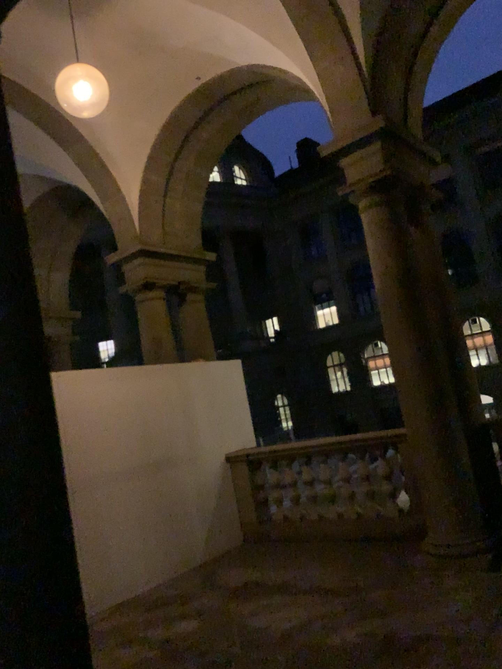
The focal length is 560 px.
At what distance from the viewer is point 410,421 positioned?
14.5ft

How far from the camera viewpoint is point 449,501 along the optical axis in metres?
4.26

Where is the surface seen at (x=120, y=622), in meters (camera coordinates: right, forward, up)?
(-0.99, 4.27, -2.25)

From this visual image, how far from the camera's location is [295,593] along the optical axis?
420 centimetres

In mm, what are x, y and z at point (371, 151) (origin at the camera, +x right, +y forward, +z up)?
(1003, 4621, 1451)

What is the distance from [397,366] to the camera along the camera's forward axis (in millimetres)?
4496

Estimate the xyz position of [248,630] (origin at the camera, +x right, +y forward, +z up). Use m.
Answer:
(-0.01, 3.70, -2.00)

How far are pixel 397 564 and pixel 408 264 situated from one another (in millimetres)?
2374

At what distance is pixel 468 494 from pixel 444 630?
126 cm

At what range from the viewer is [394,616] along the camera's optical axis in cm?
346

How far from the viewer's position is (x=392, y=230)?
461 centimetres

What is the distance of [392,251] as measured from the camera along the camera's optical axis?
4590 millimetres

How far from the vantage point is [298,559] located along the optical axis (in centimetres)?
499

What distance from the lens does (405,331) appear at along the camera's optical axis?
447cm
